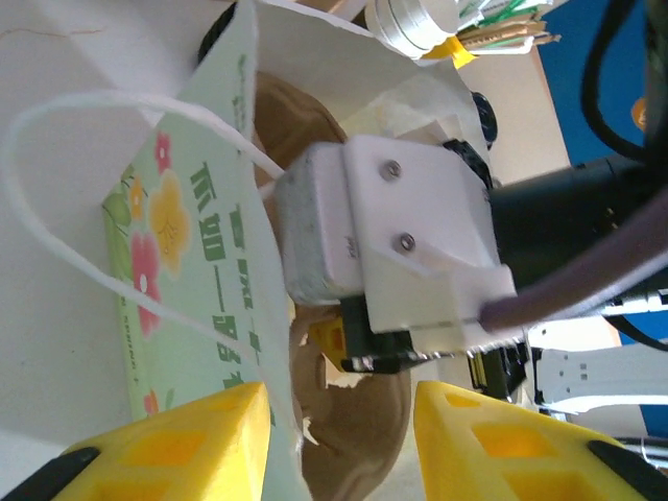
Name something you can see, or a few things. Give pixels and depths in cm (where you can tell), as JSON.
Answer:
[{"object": "bag wall", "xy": [198, 251]}, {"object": "tray", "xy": [360, 432], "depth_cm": 22.5}]

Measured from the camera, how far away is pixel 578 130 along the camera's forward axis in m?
0.71

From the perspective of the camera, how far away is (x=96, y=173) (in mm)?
328

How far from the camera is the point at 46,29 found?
0.32 meters

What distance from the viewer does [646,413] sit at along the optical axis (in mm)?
732

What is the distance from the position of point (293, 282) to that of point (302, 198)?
0.94 inches

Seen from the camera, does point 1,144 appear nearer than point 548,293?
No

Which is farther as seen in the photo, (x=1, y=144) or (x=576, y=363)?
(x=576, y=363)

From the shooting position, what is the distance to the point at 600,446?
62mm

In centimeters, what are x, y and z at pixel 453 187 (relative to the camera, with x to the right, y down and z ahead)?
(3.5, -1.8, 12.1)

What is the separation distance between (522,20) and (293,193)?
0.55 metres

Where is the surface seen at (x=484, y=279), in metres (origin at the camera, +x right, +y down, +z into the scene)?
(0.032, 0.006, 0.088)

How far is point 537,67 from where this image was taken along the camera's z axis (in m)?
0.74

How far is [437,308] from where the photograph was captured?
8.8 cm

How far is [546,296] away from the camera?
0.235ft

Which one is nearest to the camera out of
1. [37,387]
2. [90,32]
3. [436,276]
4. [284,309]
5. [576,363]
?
[436,276]

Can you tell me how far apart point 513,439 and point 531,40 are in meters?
0.57

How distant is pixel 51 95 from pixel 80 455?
13.75 inches
